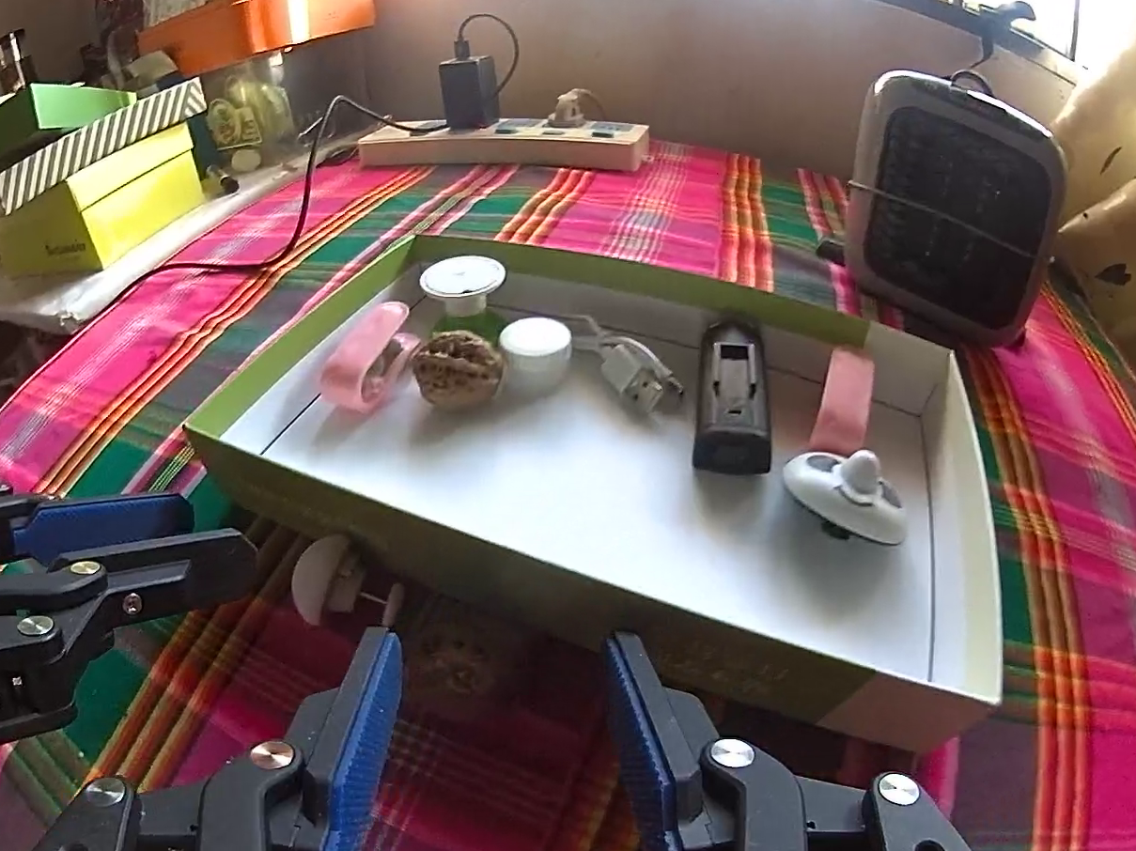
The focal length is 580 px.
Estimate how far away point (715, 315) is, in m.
0.209
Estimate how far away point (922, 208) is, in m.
0.199
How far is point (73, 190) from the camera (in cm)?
33.9
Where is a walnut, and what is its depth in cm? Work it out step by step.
Position in the image: (459, 370)
Edge pixels: (418, 385), (499, 352)
Size in the image = √((499 - 418)² + (385 - 352)²) = 87 px
Real size ≈ 3.1 cm
Distance from the camera = focal length × real size / size in the image = 580 × 3.1 / 87 = 20.7 cm
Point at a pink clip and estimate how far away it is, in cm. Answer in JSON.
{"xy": [360, 375], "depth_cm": 20.0}
